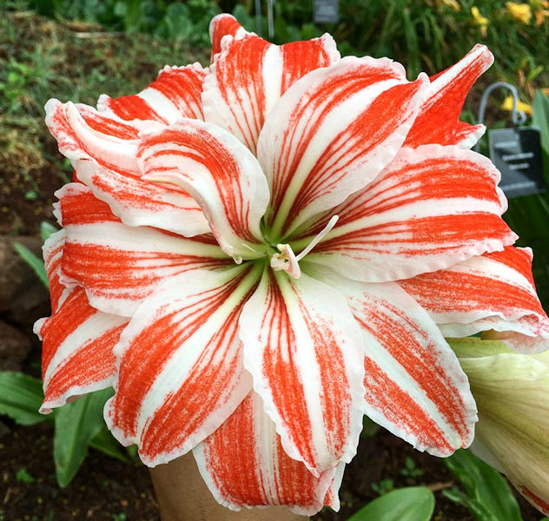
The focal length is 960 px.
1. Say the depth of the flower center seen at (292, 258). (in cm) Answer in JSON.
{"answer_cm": 34.7}
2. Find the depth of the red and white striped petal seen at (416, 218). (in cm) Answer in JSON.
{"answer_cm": 35.2}
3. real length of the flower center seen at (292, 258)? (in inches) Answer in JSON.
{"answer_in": 1.2}
